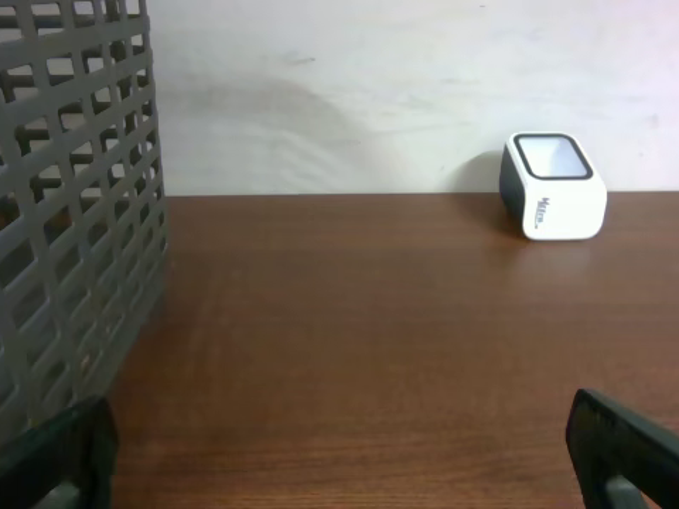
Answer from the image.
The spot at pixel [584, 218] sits 49.5 cm from the camera.
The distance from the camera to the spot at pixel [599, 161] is 61.0 cm.
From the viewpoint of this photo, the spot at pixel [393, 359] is 35.5 cm away.
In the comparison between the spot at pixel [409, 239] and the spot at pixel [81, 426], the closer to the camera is the spot at pixel [81, 426].
